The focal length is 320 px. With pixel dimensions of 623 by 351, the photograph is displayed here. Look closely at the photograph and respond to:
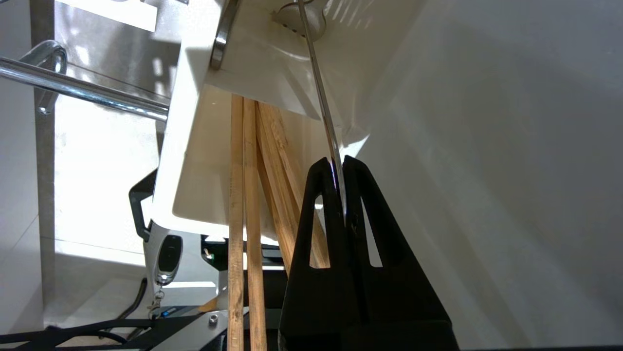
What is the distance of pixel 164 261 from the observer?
1.240ft

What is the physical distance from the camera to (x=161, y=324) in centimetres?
33.5

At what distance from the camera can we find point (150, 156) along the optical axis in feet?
2.583

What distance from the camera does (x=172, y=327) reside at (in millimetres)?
332
